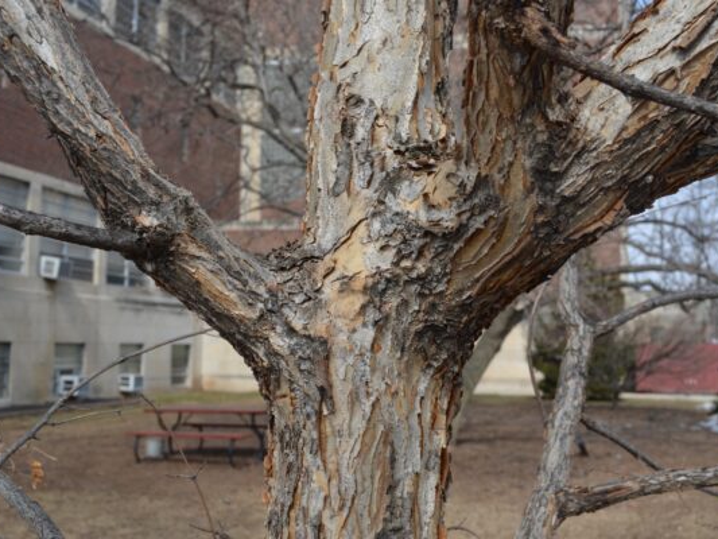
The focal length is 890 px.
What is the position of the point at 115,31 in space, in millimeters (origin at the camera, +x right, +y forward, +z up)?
(-3240, 11843, 3160)

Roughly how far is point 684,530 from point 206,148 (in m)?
11.0

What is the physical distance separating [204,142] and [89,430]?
17.9ft

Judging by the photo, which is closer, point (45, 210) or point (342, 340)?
point (342, 340)

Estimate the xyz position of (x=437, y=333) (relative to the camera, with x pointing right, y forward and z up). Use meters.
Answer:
(0.15, 1.73, -0.12)

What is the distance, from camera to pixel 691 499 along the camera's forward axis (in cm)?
945

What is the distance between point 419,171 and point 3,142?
18.1 metres

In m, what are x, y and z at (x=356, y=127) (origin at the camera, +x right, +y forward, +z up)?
(-0.01, 1.77, 0.28)

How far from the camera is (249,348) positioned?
5.74 feet

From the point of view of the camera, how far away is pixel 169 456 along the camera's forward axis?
12260 millimetres

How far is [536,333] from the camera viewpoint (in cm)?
2083

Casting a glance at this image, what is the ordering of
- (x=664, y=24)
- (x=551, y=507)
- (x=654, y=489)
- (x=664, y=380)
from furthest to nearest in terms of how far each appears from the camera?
(x=664, y=380) > (x=551, y=507) > (x=654, y=489) > (x=664, y=24)

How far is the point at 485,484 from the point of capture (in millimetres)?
10537

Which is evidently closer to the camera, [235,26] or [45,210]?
[235,26]

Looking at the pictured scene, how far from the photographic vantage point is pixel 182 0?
11.8 meters

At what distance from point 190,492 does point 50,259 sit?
1148cm

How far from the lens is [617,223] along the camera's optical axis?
5.68 ft

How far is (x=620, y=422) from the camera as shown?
1801 cm

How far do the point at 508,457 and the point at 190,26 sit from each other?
7.62 meters

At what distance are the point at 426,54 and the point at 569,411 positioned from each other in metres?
1.57

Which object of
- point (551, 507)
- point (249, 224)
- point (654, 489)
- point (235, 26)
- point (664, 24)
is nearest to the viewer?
point (664, 24)

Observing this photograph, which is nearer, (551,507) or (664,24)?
(664,24)

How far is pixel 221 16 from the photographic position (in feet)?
37.9
